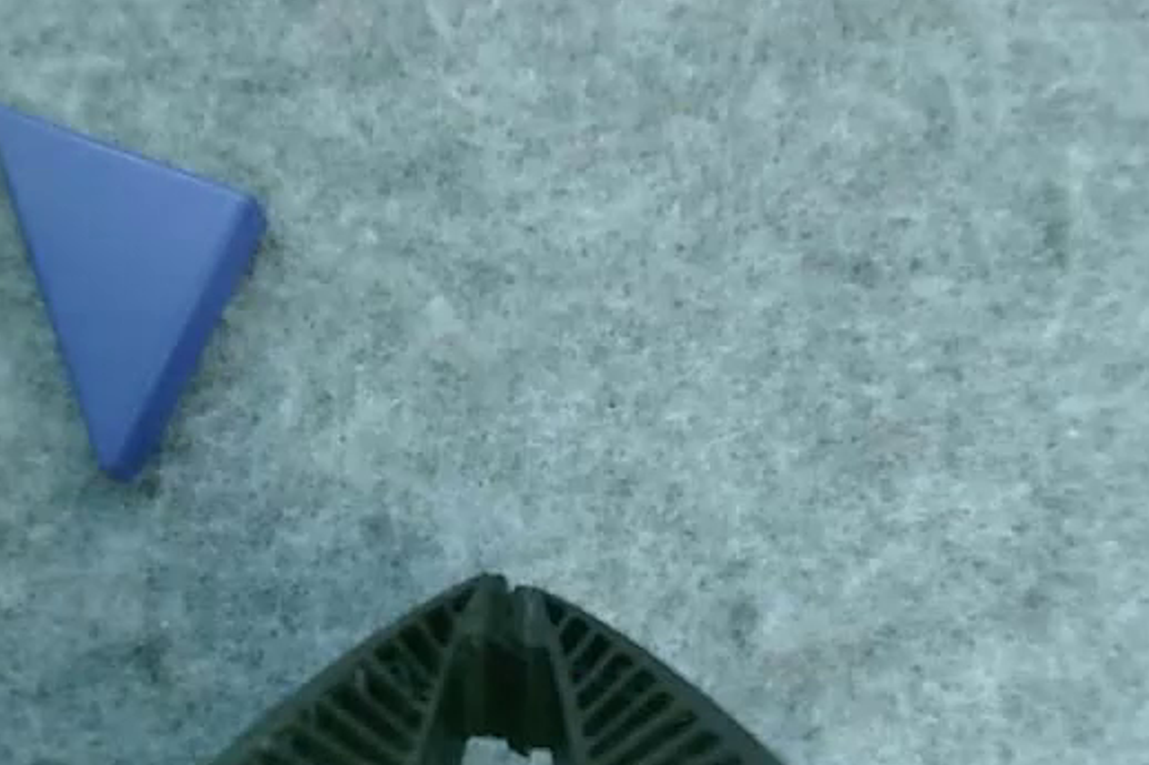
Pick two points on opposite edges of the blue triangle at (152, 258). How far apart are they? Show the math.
Physical size ≈ 3.3 cm
Edge pixels: (42, 295), (264, 222)
Size in pixels = √((264 − 42)² + (295 − 222)²) = 234 px
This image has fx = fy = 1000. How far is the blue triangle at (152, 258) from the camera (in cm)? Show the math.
Depth = focal length × physical size / size in pixels = 1000 × 3.3 / 234 = 14.1 cm
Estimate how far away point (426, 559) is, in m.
0.145
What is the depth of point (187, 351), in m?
0.148
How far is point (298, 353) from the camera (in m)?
0.154
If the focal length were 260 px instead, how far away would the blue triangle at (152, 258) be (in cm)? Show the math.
Depth = focal length × physical size / size in pixels = 260 × 3.3 / 234 = 3.7 cm
